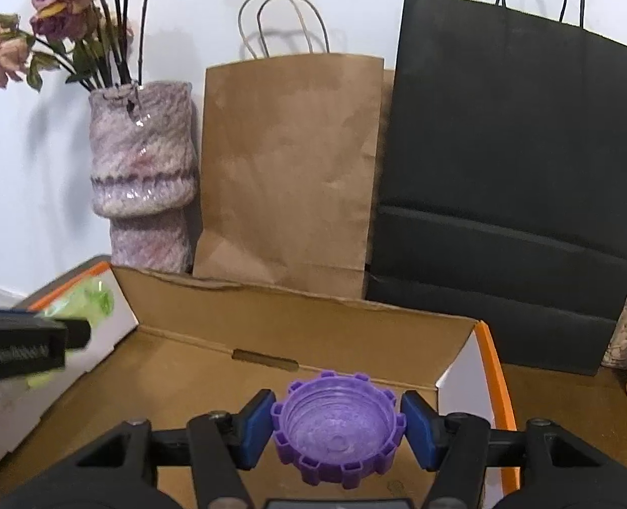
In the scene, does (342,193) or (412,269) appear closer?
(412,269)

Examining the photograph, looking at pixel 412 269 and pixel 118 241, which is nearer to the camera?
pixel 412 269

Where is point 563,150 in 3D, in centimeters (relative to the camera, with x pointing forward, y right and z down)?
(25.1, 20.1, -9.4)

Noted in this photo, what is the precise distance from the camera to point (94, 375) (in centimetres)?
26.5

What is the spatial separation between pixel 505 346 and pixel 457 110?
21.7 centimetres

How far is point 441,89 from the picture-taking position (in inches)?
10.64

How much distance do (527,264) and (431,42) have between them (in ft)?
0.673

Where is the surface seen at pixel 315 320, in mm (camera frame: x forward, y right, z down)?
(280, 1, 50)

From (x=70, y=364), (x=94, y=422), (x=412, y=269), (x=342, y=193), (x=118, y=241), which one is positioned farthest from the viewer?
(x=118, y=241)

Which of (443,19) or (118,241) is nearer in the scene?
(443,19)

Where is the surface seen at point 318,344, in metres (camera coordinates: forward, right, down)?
(0.287, 0.004, 0.070)

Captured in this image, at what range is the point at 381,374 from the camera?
281 millimetres

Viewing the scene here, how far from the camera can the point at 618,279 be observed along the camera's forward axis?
0.848ft

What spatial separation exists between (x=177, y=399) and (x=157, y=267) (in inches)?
7.99

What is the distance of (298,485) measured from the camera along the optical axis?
0.191 m

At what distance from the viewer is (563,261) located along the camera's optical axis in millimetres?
274

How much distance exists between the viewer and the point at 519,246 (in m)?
0.285

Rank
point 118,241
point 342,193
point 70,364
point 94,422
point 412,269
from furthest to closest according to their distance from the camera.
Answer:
point 118,241, point 342,193, point 412,269, point 70,364, point 94,422

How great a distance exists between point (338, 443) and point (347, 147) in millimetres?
287

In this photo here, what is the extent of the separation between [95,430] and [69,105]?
1.772 feet

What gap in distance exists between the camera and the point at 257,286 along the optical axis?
11.17 inches

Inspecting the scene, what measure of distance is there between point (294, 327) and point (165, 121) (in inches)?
10.18

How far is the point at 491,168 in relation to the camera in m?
0.276
